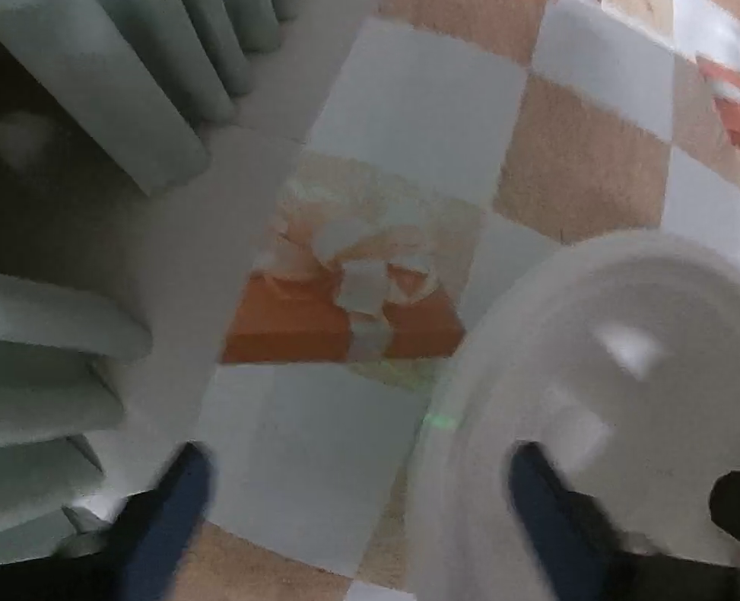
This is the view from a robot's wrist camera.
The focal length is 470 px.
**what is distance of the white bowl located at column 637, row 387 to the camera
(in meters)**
0.150 meters

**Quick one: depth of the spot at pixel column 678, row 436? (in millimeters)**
142 millimeters

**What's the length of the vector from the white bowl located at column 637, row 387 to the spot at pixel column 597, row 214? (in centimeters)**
6.9 centimeters

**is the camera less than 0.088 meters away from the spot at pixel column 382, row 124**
No

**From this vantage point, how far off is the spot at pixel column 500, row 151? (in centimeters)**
17.1 centimeters

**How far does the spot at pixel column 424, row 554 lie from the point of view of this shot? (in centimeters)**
9.9 centimeters

